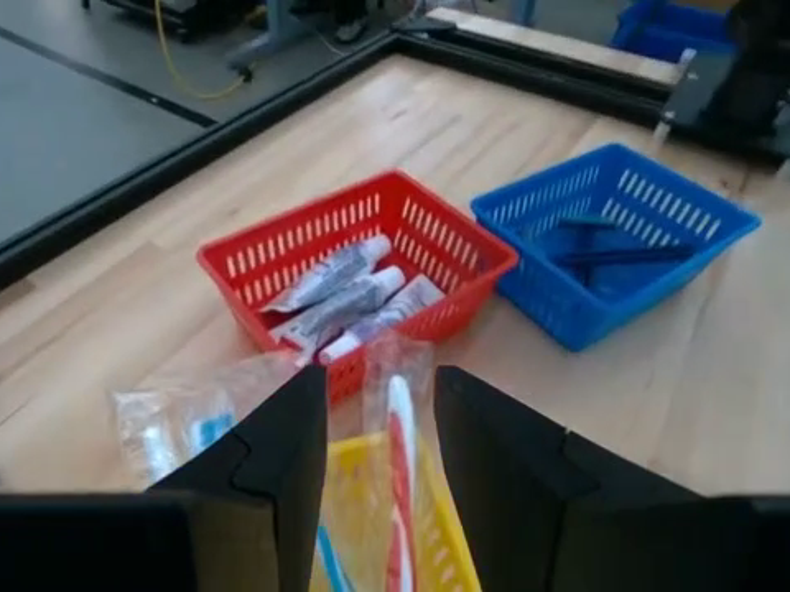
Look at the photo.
| fingertip-nearest of the white toothpaste tube at column 351, row 262, the blue basket at column 611, row 186 | The white toothpaste tube. |
| jaw tips to the red basket at column 446, row 249 forward along the tool axis | 232 mm. |
| forward reach from the fingertips to the yellow basket at column 351, row 492 | 75 mm. |
| gripper line to the yellow basket at column 351, row 492, vertical (wrist cam) | Down 88 mm. |
| the yellow basket at column 351, row 492 left/right from fingers | Left 4 mm. |
